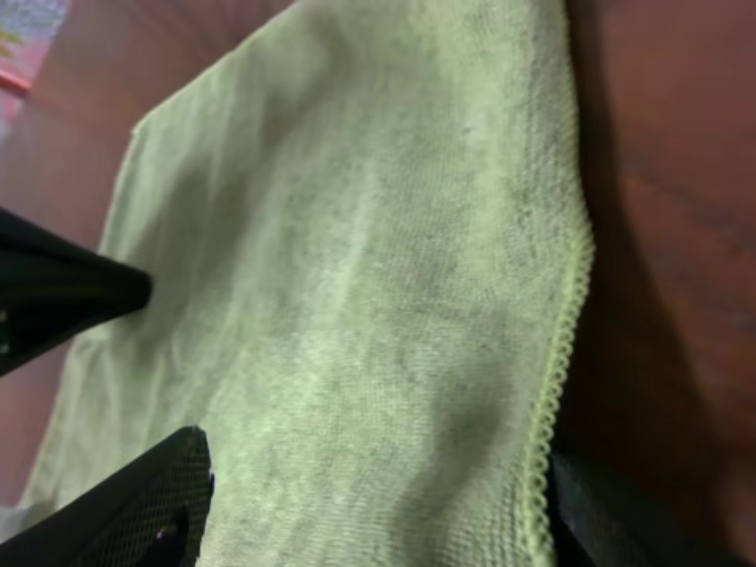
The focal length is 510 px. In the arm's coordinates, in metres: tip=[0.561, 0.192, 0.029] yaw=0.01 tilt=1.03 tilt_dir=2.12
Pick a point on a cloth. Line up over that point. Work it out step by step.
Cloth: pixel (347, 218)
Spot straight below the gripper: (451, 474)
Offset right in the picture ≈ -0.036 m
Offset up in the picture ≈ 0.080 m
Picture right, in the arm's axes = (cos(yaw), sin(yaw)) = (cos(0.01), sin(0.01)) = (1.000, 0.010)
Picture up, in the arm's axes = (-sin(yaw), cos(yaw)) = (-0.010, 1.000)
Move = offset right × picture right + offset up × picture up = -0.036 × (1.000, 0.010) + 0.080 × (-0.010, 1.000) = (-0.037, 0.080) m
Target = tip + move = (0.561, 0.192) + (-0.037, 0.080) = (0.524, 0.272) m
Length of the move = √((-0.037)² + 0.080²) = 0.088 m
Lined up to begin with (within 0.02 m)? 0.088 ≥ 0.02, so no
